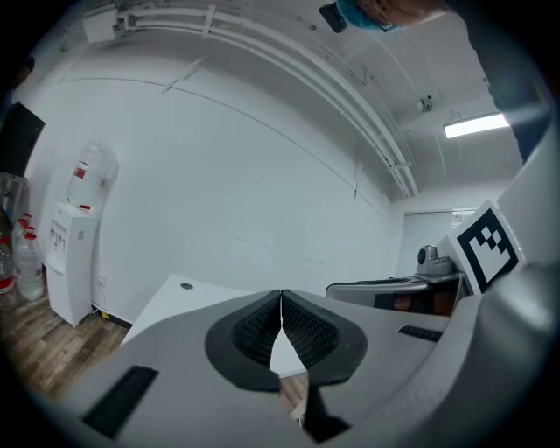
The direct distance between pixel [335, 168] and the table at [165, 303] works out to 185 cm.
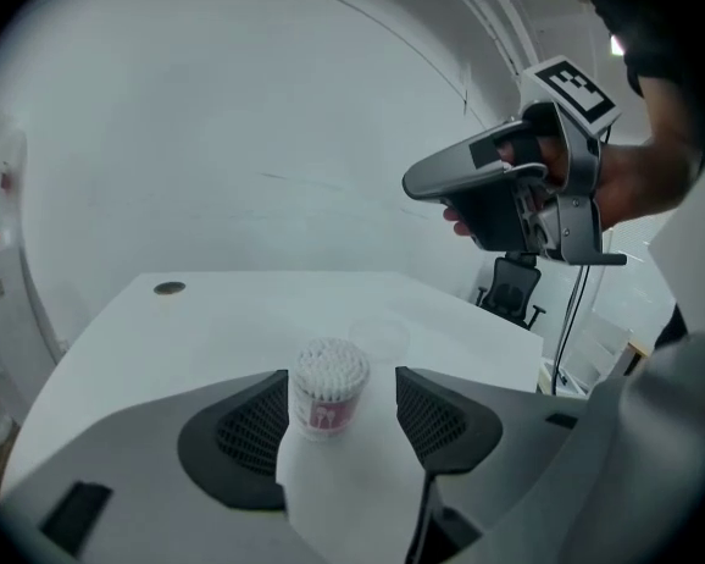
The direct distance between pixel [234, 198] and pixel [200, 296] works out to 41 cm.
